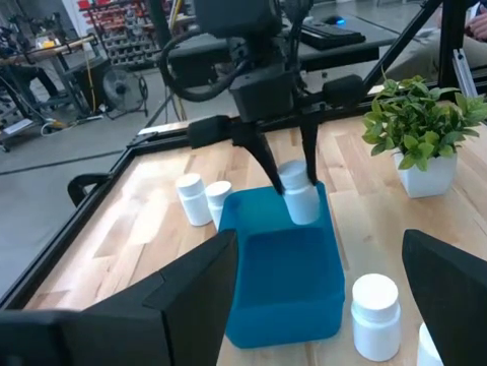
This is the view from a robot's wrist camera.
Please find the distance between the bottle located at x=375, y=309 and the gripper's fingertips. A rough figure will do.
about 16 centimeters
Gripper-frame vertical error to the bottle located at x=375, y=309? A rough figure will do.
down by 11 centimeters
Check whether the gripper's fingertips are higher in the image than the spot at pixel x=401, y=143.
no
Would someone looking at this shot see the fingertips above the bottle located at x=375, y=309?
yes
